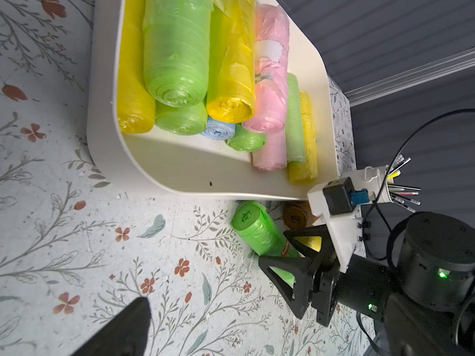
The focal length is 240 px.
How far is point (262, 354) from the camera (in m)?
0.32
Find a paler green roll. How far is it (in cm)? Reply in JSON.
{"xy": [246, 141], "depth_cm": 29.5}
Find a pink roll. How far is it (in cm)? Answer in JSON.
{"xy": [270, 157], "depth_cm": 32.9}
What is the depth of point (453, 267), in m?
0.18
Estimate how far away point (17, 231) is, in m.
0.15
